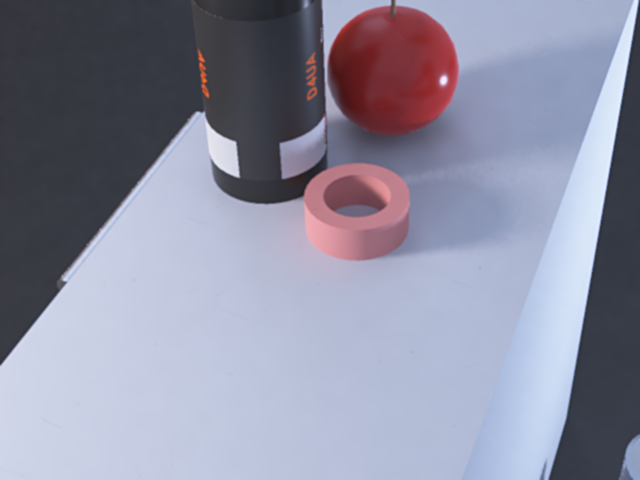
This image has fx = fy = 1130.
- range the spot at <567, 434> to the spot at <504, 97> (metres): 0.46
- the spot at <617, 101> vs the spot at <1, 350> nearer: spot at <617, 101>
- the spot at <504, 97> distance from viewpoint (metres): 0.62
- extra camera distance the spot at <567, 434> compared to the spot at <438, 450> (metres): 0.55
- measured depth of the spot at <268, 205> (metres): 0.56
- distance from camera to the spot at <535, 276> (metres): 0.52
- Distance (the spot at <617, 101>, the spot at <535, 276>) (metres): 0.28
